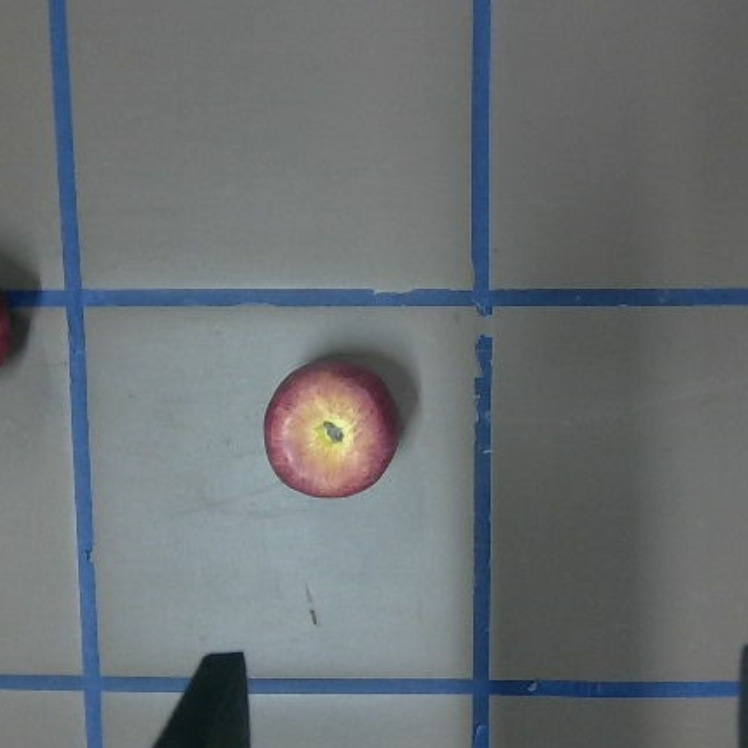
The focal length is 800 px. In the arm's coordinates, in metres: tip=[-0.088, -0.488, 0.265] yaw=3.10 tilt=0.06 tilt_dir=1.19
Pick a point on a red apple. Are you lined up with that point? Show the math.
Red apple: at (329, 427)
Spot straight below the gripper: (459, 405)
Offset right in the picture ≈ -0.062 m
Offset up in the picture ≈ -0.002 m
Picture right, in the arm's axes = (cos(yaw), sin(yaw)) = (cos(3.10), sin(3.10)) = (-0.999, 0.042)
Picture up, in the arm's axes = (-sin(yaw), cos(yaw)) = (-0.042, -0.999)
Move = offset right × picture right + offset up × picture up = -0.062 × (-0.999, 0.042) + (-0.002) × (-0.042, -0.999) = (0.062, -0.001) m
Target = tip + move = (-0.088, -0.488) + (0.062, -0.001) = (-0.026, -0.489) m
Length of the move = √(0.062² + (-0.001)²) = 0.062 m
Lined up (within 0.02 m)? 0.062 ≥ 0.02, so no
